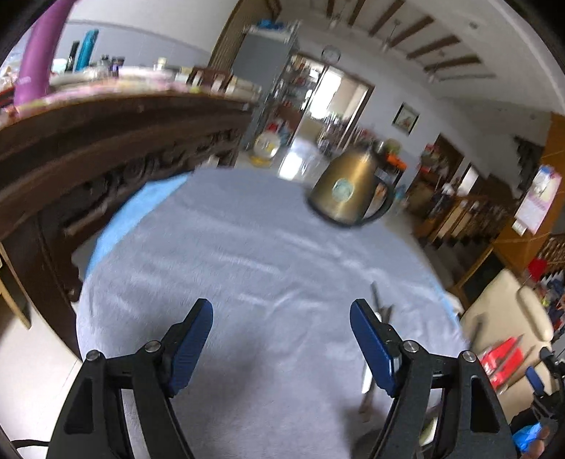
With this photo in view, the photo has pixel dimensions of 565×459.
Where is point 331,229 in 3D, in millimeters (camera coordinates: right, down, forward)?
(125, -2, 558)

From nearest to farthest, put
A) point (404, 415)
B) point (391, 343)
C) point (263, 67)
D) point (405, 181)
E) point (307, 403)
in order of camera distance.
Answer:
1. point (404, 415)
2. point (391, 343)
3. point (307, 403)
4. point (263, 67)
5. point (405, 181)

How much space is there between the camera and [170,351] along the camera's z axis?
0.063 metres

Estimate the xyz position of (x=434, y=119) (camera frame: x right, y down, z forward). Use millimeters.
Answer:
(3197, -2383, 3465)

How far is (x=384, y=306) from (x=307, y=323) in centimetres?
19.4

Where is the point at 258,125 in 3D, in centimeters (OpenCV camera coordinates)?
(-32.3, -144.8, 284.3)

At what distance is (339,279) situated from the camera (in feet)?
1.317

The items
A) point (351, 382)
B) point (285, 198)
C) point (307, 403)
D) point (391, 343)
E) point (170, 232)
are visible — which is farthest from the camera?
point (285, 198)

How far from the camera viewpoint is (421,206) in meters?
3.936

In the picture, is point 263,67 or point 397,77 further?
point 397,77

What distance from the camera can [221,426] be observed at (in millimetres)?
139

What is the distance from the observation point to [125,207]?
306 millimetres

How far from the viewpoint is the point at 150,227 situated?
0.994 ft

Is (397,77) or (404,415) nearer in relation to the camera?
(404,415)

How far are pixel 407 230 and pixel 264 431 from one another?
354.6 centimetres

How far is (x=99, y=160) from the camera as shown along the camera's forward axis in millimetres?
214

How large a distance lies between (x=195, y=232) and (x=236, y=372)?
0.755ft

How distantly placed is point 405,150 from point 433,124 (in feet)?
3.080

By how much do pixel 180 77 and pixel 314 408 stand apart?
5.810 feet

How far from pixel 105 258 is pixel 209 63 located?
7.920 feet

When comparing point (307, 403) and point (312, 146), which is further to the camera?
point (312, 146)

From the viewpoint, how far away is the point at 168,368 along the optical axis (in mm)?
57

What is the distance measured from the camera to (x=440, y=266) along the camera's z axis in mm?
2267
